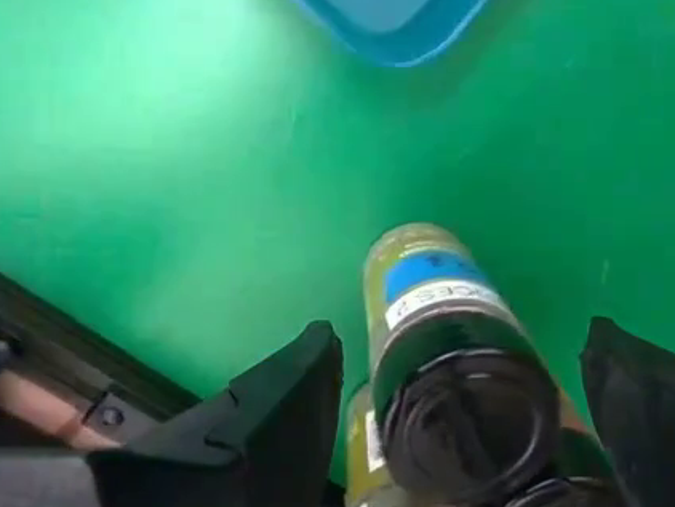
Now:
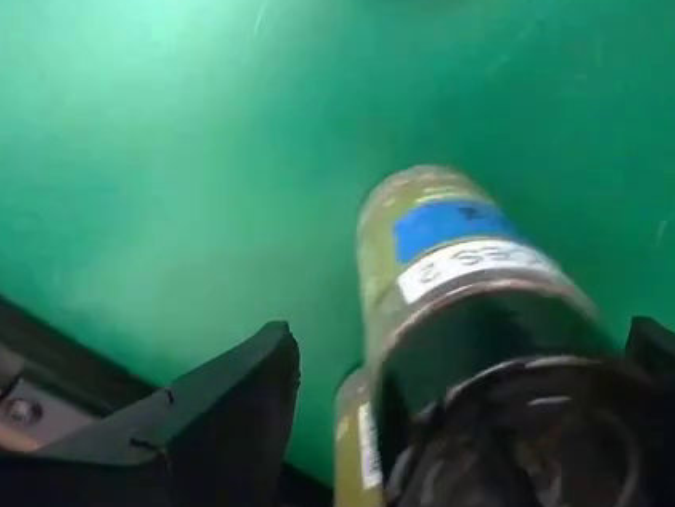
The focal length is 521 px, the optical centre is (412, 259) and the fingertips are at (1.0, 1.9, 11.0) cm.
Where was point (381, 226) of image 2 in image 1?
[375, 274]
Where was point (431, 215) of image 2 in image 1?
[408, 264]
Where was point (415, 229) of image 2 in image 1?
[396, 276]
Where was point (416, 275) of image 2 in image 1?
[395, 310]
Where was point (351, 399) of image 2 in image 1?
[359, 408]
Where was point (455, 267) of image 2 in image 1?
[418, 302]
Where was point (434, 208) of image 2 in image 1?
[410, 260]
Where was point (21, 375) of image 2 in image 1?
[109, 388]
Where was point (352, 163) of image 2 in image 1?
[357, 218]
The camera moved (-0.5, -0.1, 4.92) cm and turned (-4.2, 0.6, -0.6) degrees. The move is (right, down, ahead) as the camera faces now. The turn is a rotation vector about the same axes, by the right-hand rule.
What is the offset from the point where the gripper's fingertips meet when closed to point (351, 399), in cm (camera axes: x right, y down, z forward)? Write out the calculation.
Same point in image 1: (359, 408)
Lens distortion: small
With the camera's turn undone = (359, 408) rotated by (4.2, -0.6, 0.6) degrees = (353, 367)
Parallax in y = 367 - 399 = -32 px
Pixels from centre = 367 - 259 = 108 px
Depth = (focal length * move down - pixels from centre * move ahead) / parallax = (521 * (-0.1) - 108 * 4.92) / (-32) = (-52.1 - 531.36) / (-32) = -583.46 / (-32) = 18.2 cm
Right of the camera = (x - centre x) * depth / focal length = (351 - 412) * 18.2 / 521 = -2.1 cm
Down from the camera = (y - centre y) * depth / focal length = (399 - 259) * 18.2 / 521 = 4.9 cm
Offset = (right, down, depth) - fingertips = (-2.1, 4.9, 18.2) - (1.0, 1.9, 11.0) = (-3.1, 3.0, 7.2) cm
Would the fingertips close on that exact spot? no
